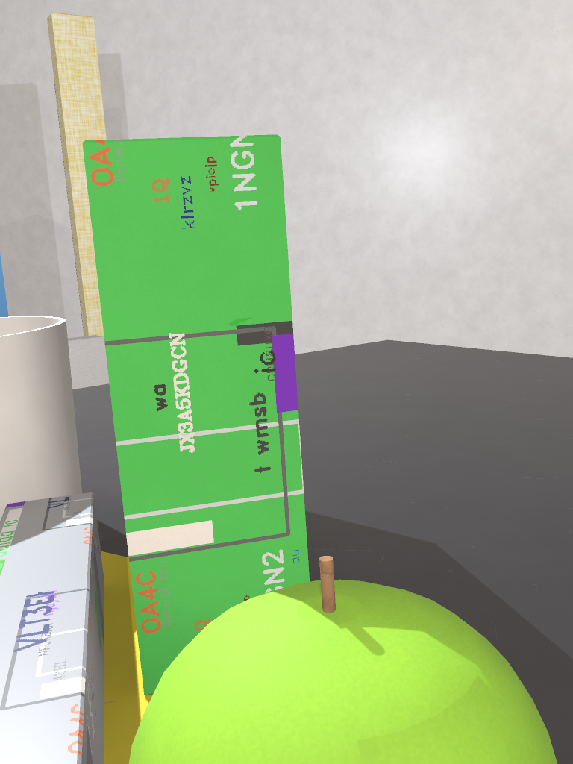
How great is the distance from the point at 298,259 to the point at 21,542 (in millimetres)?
2640

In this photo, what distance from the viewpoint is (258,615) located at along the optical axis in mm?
140

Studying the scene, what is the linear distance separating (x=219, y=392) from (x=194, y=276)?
3.8cm

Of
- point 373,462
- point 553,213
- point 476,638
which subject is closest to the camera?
point 476,638

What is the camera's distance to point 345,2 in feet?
8.597

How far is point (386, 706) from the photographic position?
0.115 metres

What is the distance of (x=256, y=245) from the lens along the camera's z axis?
0.751 feet

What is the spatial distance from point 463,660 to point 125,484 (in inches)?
5.23

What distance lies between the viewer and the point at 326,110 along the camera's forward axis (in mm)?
2712

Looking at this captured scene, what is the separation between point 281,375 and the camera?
23.8 cm

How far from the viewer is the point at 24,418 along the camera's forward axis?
0.336m

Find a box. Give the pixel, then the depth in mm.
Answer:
(199, 376), 231 mm

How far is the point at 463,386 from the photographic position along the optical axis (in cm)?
72.6

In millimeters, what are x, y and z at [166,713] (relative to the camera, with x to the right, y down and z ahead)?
(-21, 59, 129)

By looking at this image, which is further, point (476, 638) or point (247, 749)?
point (476, 638)

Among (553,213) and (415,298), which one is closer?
(553,213)

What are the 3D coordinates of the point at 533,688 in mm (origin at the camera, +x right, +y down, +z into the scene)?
(80, 99, 236)

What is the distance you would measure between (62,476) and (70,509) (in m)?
0.067
